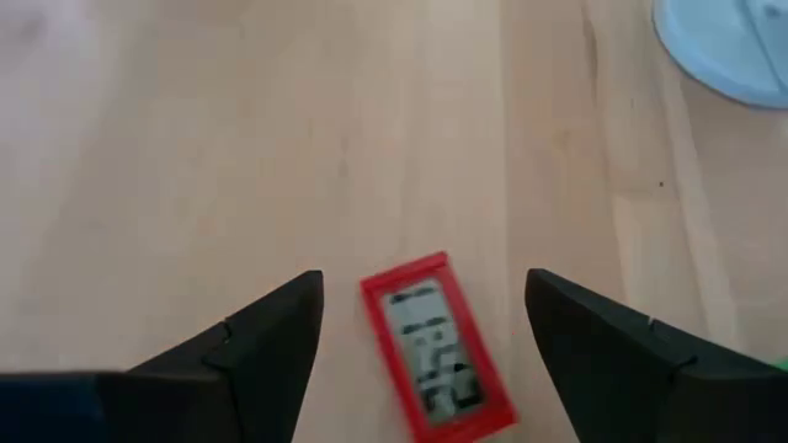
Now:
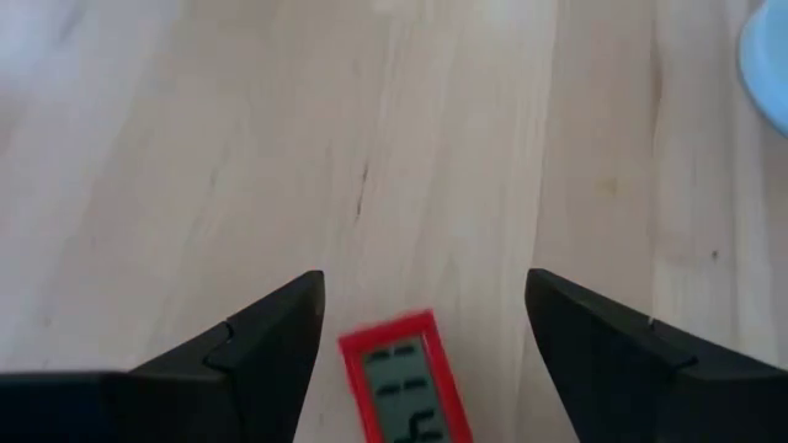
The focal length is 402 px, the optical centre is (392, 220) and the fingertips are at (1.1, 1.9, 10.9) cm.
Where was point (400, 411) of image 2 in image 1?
[425, 348]
